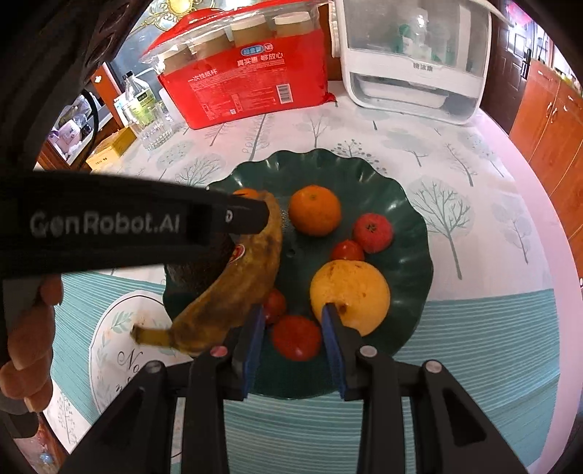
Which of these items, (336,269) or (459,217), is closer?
(336,269)

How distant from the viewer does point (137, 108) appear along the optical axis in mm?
384

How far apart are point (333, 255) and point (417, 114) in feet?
1.085

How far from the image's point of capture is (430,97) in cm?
25.7

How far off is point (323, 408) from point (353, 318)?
83 mm

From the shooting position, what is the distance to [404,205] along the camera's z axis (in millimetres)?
182

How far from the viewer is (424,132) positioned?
0.269m

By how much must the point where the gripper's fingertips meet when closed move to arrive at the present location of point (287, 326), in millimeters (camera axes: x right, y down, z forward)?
(-4, 12, 9)

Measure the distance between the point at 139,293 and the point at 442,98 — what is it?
539mm

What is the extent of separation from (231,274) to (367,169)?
16.8 cm

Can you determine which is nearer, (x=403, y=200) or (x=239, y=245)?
(x=239, y=245)

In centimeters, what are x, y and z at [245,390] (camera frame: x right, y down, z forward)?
(-1.7, 5.0, 6.7)

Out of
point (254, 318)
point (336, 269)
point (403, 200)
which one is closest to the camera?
point (254, 318)

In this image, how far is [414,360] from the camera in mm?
142

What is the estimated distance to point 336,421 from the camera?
131 millimetres

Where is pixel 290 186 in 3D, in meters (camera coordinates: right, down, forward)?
(-0.003, -0.069, 0.231)

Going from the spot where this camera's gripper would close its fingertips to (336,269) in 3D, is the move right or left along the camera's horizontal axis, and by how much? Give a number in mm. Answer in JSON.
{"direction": "right", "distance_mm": 27}

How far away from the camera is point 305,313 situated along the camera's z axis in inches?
6.69

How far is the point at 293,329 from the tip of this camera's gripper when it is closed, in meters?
0.015

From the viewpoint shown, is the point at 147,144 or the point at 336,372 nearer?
the point at 336,372

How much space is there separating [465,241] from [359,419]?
0.637 feet

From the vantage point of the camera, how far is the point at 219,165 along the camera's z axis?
29.4cm

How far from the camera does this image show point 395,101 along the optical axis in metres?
0.293

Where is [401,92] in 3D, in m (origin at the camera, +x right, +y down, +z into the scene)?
(0.182, -0.266, 0.270)

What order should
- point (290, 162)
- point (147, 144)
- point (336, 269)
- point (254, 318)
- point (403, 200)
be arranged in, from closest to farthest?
point (254, 318) < point (336, 269) < point (403, 200) < point (290, 162) < point (147, 144)

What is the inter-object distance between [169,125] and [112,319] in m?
0.417

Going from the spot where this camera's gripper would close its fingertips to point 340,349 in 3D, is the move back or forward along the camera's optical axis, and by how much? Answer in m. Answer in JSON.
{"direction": "back", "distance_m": 0.049}
